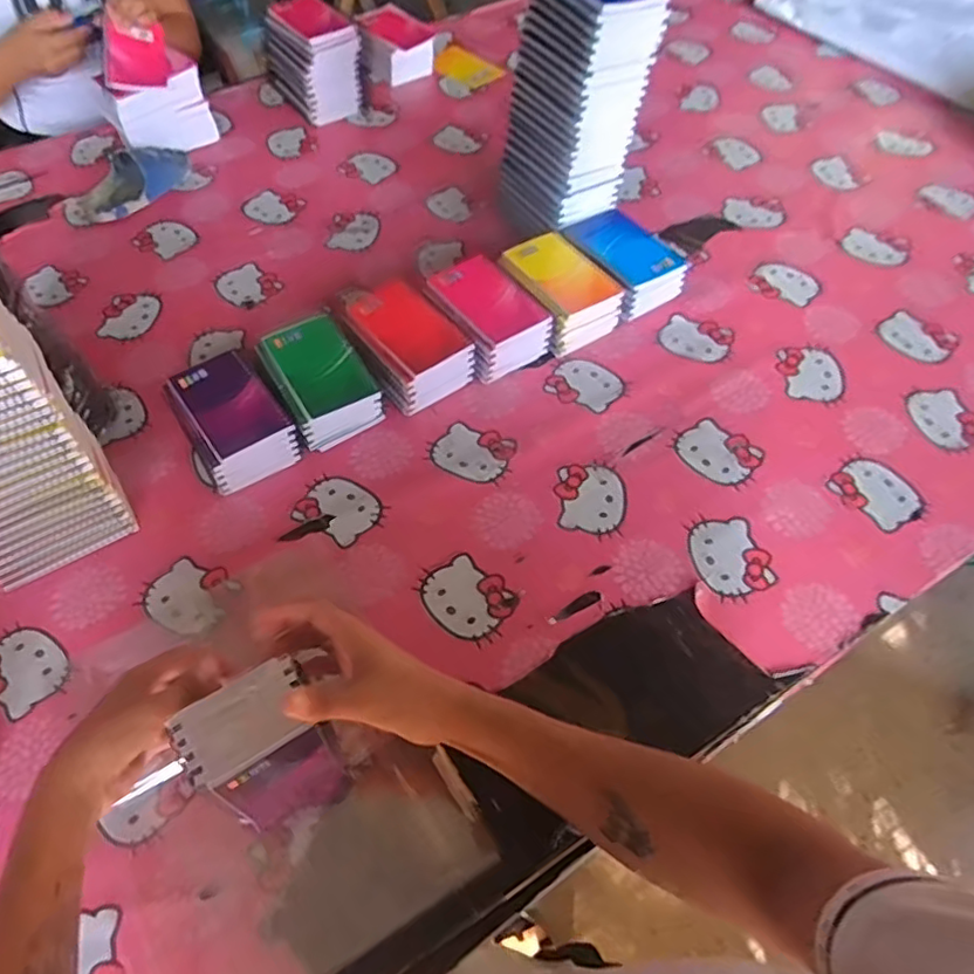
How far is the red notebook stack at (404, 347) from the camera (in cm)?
77.0
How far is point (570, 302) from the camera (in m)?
0.783
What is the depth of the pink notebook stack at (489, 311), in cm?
79.5
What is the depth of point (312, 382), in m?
0.705
